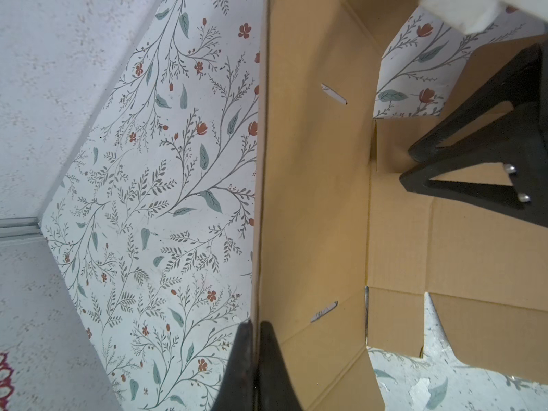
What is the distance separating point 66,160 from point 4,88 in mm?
142

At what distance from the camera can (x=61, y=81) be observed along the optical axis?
0.32m

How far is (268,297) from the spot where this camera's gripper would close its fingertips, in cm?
1.5

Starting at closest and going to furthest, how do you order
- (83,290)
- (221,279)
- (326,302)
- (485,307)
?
(326,302) < (485,307) < (221,279) < (83,290)

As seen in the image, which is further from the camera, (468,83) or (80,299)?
(80,299)

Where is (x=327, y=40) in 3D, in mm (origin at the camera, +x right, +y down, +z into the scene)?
(31, -92, 138)

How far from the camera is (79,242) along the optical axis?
39.0 cm

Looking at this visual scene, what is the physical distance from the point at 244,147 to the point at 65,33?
286mm

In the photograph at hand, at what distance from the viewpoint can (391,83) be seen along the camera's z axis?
0.21 meters

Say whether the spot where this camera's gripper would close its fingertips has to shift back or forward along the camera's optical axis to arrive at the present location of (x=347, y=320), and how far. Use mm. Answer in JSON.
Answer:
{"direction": "forward", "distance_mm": 92}

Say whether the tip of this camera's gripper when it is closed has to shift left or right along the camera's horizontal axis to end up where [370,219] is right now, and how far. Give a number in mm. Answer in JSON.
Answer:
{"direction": "right", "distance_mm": 93}

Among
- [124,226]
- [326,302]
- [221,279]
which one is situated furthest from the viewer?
[124,226]

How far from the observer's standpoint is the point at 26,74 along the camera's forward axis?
0.29m

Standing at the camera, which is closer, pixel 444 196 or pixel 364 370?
pixel 444 196

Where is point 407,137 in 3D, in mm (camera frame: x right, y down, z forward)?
(114, -55, 206)

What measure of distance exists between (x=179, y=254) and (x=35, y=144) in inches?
12.34

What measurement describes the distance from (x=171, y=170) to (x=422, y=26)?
0.30m

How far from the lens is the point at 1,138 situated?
0.32 m

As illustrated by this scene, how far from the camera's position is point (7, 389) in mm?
325

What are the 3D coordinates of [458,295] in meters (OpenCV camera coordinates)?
(0.148, 0.068, 0.198)

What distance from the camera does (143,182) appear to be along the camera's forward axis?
327 mm

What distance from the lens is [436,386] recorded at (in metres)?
0.21

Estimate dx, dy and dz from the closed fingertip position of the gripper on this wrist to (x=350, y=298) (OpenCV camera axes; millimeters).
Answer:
(67, 20, 95)

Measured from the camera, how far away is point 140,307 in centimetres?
34.2

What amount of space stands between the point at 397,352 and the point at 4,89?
54.9cm

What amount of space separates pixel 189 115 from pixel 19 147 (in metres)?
0.31
